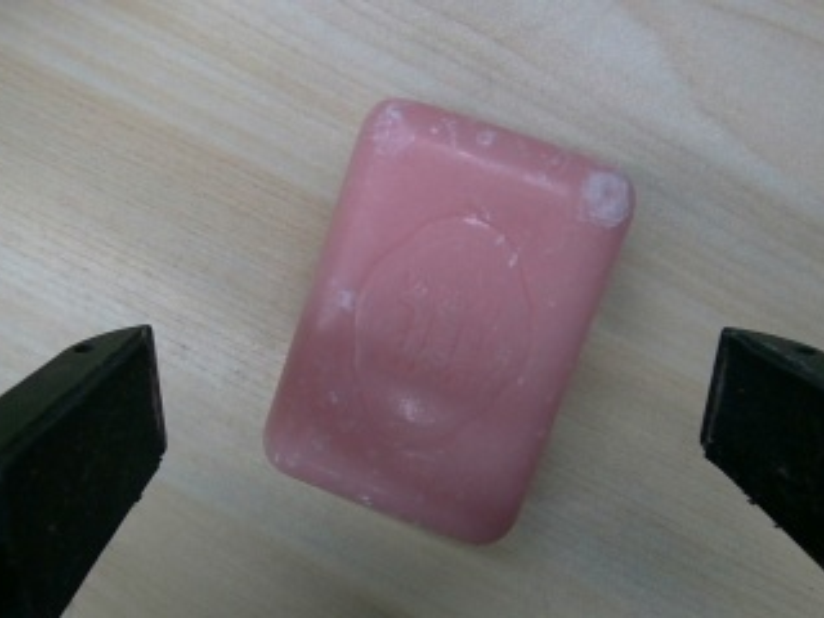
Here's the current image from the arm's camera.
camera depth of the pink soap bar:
10.0 cm
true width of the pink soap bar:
5.0 cm
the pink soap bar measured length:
7.5 cm
